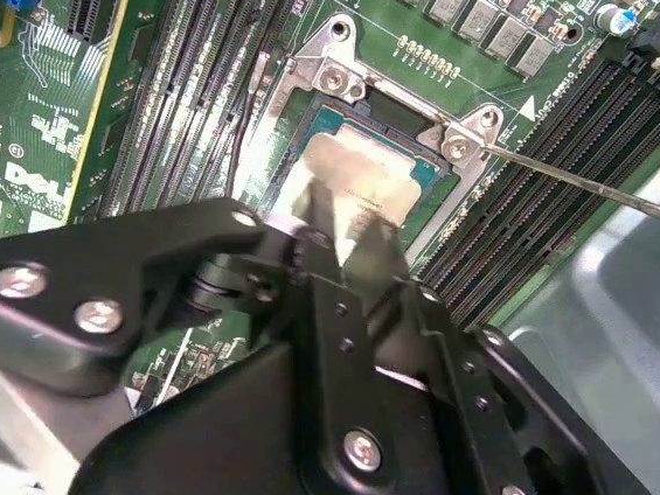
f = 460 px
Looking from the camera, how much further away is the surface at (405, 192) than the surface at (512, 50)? 2 cm
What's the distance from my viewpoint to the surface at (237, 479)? 6 cm
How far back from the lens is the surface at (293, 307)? 10 cm
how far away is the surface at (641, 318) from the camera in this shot 15 cm
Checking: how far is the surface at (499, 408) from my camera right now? 9 cm
